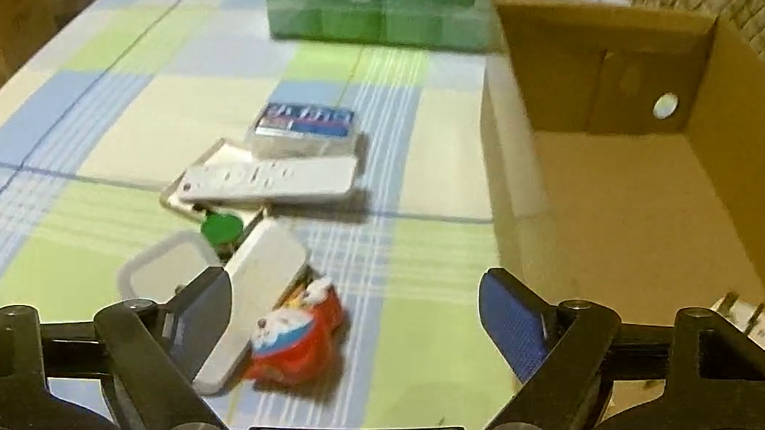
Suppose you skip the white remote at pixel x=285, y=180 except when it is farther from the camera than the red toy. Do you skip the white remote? No.
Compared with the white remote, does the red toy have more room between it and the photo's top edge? Yes.
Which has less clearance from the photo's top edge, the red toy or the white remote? The white remote.
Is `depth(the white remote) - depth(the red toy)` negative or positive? Positive.
